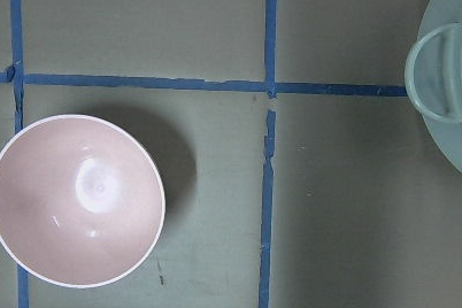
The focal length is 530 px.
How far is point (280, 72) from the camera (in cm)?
49.8
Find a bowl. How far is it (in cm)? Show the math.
Pixel: (77, 194)
Opposite edges: (77, 115), (77, 286)
Size in pixels = 286 - 115 = 171 px
Real size: about 15.1 cm
Distance from the camera = focal length * real size / size in pixels = 530 * 15.1 / 171 = 46.8 cm
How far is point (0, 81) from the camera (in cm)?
49.8
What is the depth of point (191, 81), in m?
0.50
